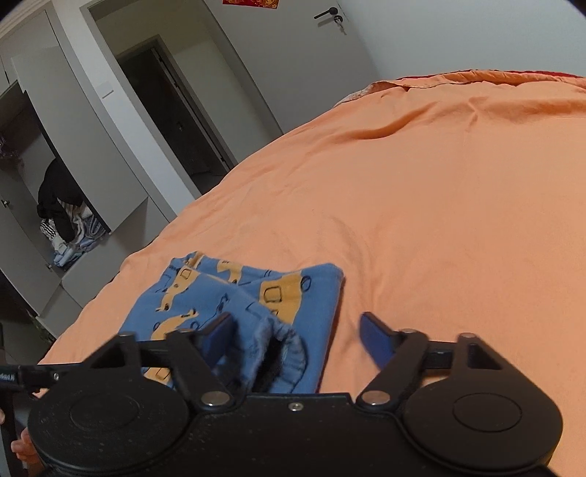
Distance between the dark doorway at (176, 110) and the open wardrobe at (62, 220) please
2862 millimetres
Distance between the orange sheet at (421, 202) and the point at (105, 90) please
2008 millimetres
Distance between the point at (277, 235) and the point at (432, 220) please
161 millimetres
Distance between the point at (404, 290) and the point at (358, 68) please
1926 millimetres
